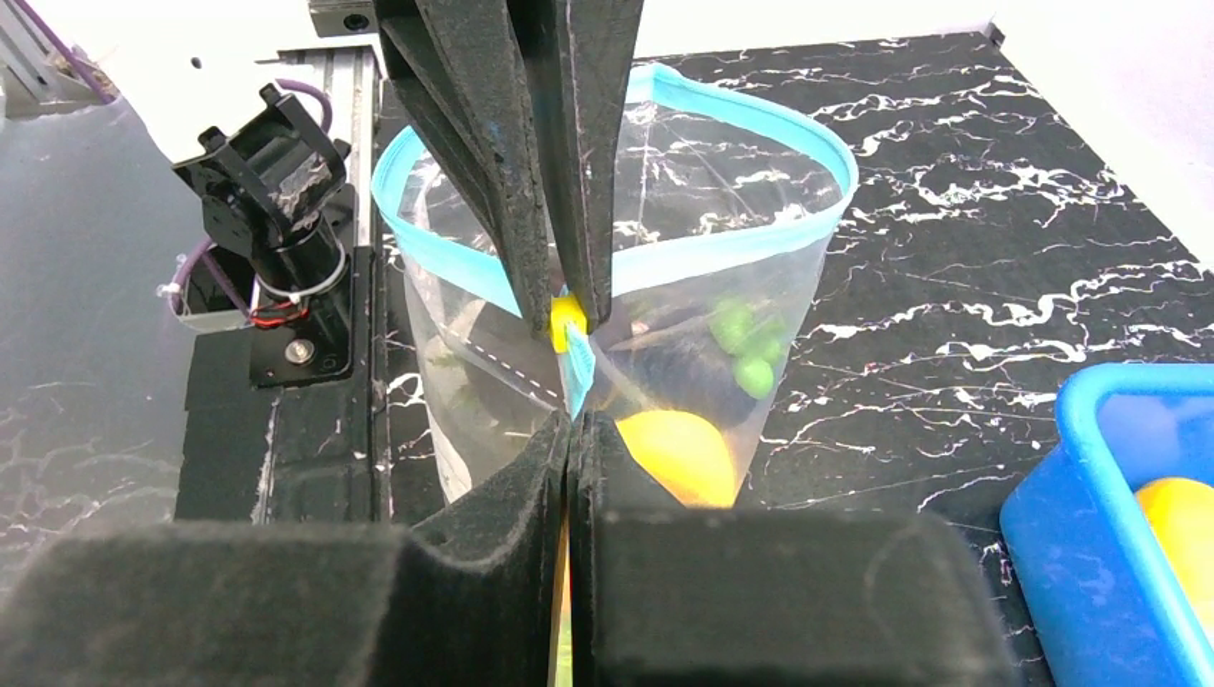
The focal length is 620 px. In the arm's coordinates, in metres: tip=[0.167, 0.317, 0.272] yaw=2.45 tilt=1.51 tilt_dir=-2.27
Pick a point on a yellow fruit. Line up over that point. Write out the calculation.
Yellow fruit: at (1174, 500)
Going straight down, the gripper lands at: (568, 641)
Gap right in the picture ≈ 0.359 m
Gap up in the picture ≈ 0.062 m
Picture right, in the arm's axes = (cos(yaw), sin(yaw)) = (cos(2.45), sin(2.45)) = (-0.770, 0.638)
Picture up, in the arm's axes = (-sin(yaw), cos(yaw)) = (-0.638, -0.770)
Move = gap right × picture right + gap up × picture up = 0.359 × (-0.770, 0.638) + 0.062 × (-0.638, -0.770) = (-0.316, 0.181) m
Goal = tip + move = (0.167, 0.317) + (-0.316, 0.181) = (-0.149, 0.498) m
Distance to move = √((-0.316)² + 0.181²) = 0.364 m
Already lined up (within 0.02 m)? 0.364 ≥ 0.02, so no
